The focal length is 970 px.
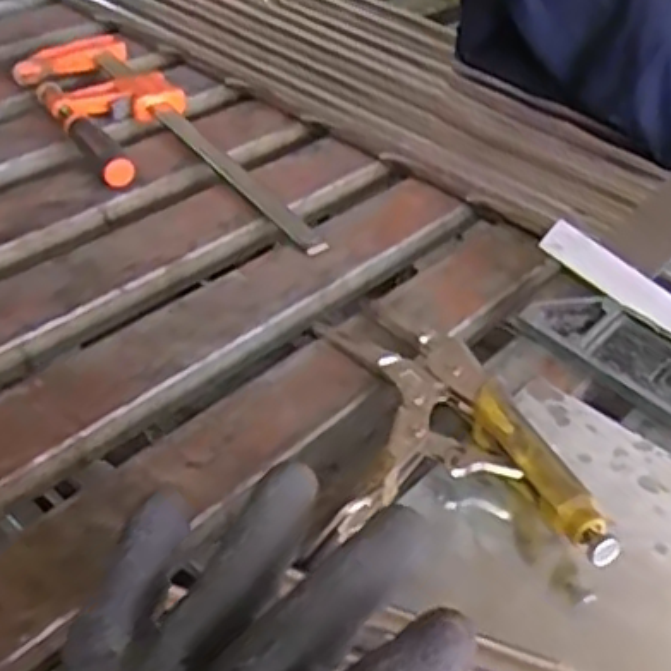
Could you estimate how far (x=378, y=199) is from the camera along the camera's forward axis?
25.28 inches

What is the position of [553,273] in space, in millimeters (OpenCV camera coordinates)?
(134, -38, 588)

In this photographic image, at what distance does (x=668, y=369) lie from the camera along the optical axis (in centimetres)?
50.0

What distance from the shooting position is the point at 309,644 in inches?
10.59

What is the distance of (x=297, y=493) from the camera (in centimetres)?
29.8

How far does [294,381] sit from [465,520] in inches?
4.48

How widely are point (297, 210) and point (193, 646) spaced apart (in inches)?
15.45

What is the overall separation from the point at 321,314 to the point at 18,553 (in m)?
0.229

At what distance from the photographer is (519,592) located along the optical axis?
1.305 ft

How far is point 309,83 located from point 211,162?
20.5 centimetres

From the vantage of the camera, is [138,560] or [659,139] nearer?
[138,560]

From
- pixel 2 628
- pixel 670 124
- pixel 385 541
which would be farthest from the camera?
pixel 670 124

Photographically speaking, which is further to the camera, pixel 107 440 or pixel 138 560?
pixel 107 440

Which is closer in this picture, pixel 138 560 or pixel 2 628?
pixel 138 560

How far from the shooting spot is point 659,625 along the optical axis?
1.290ft

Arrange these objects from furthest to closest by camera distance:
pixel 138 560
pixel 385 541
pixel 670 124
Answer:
pixel 670 124 → pixel 138 560 → pixel 385 541

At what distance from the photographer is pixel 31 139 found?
0.669 meters

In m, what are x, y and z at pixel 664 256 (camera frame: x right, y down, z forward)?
(0.192, -0.046, 0.554)

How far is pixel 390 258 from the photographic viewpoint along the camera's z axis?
59.9 centimetres

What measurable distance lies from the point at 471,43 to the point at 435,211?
16.8 cm

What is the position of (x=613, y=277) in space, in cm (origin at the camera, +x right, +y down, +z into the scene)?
(15.7, -3.3, 53.9)

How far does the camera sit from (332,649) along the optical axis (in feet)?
0.894

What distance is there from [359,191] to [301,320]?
14.6cm
